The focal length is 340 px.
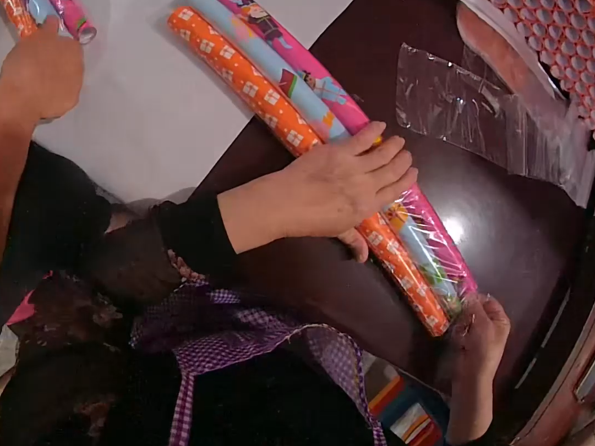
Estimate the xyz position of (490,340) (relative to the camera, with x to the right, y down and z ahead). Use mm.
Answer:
(234, 132, 334)

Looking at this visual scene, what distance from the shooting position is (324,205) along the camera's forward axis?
30.1 centimetres

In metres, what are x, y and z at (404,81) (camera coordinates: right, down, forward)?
(0.132, -0.165, 0.363)

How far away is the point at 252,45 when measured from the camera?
0.999 ft

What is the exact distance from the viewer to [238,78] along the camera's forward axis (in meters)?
0.305

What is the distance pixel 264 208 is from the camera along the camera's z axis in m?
0.291

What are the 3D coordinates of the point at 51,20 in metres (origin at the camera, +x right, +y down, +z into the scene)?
(-0.239, -0.217, 0.232)

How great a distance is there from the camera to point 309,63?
31.5cm

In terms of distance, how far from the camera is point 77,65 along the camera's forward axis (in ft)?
0.837

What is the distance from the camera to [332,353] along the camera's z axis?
1.068 ft

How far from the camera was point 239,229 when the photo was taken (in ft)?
0.934

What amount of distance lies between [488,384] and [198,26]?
1.667 ft

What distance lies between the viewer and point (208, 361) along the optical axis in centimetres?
26.1
